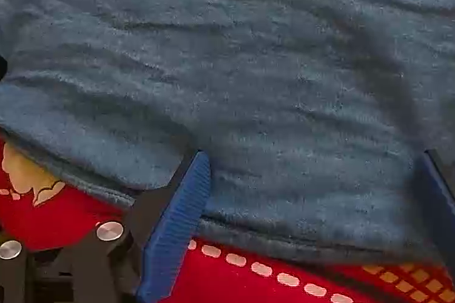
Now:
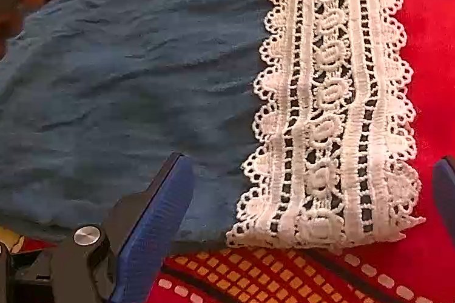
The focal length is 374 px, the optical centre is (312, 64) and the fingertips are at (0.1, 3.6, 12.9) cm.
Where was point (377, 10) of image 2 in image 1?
out of view
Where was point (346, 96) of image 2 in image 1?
out of view
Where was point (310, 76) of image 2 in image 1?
out of view
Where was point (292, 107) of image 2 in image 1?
out of view
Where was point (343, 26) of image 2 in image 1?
out of view
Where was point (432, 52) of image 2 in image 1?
out of view
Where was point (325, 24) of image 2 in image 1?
out of view
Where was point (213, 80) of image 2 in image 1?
[440, 35]
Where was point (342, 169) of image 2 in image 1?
out of view
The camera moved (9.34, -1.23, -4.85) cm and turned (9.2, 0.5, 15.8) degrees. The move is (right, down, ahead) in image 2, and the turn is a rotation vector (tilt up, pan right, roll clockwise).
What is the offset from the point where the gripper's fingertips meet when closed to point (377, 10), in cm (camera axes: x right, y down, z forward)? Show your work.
Same point in image 1: out of view, so can't triangulate
Estimated depth ~ 16.9 cm
Right of the camera = (x - centre x) * depth / focal length = (377 - 312) * 16.9 / 374 = 2.9 cm
Down from the camera = (y - centre y) * depth / focal length = (10 - 64) * 16.9 / 374 = -2.4 cm
Offset = (right, down, depth) - fingertips = (2.9, -2.4, 16.9) - (0.1, 3.6, 12.9) = (2.8, -6.0, 4.0) cm
Would closing now pinch that exact spot? no
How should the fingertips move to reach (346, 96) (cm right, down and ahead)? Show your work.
Same point in image 1: out of view, so can't triangulate
Estimated depth ~ 14.6 cm
Right of the camera = (x - centre x) * depth / focal length = (346 - 312) * 14.6 / 374 = 1.3 cm
Down from the camera = (y - centre y) * depth / focal length = (96 - 64) * 14.6 / 374 = 1.2 cm
Offset = (right, down, depth) - fingertips = (1.3, 1.2, 14.6) - (0.1, 3.6, 12.9) = (1.2, -2.4, 1.7) cm
Would closing now pinch that exact spot? no
